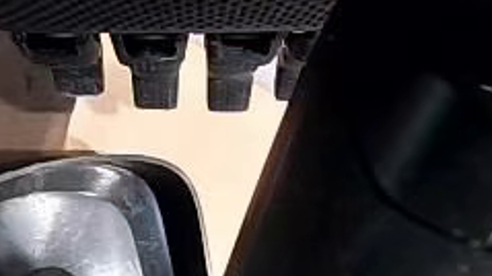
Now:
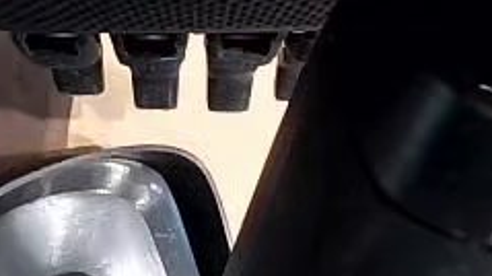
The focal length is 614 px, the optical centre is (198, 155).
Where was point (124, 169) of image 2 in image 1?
[113, 175]
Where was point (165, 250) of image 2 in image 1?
[146, 257]
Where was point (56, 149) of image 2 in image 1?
[51, 144]
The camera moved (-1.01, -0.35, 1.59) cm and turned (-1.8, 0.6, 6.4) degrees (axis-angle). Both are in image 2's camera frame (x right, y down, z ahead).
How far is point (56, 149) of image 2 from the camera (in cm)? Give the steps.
Same point in image 1: (51, 144)
Lens distortion: small
With the camera's turn undone = (51, 144) rotated by (1.8, -0.6, -6.4) degrees = (43, 142)
Parallax in x = 43 − 56 = -13 px
Pixels from centre = 43 − 198 = -155 px
Depth = (focal length × move right − pixels from centre × move ahead) ÷ parallax = (614 × (-1.01) − (-155) × 1.59) ÷ (-13) = (-620.14 − (-246.45)) ÷ (-13) = -373.69 ÷ (-13) = 28.7 cm
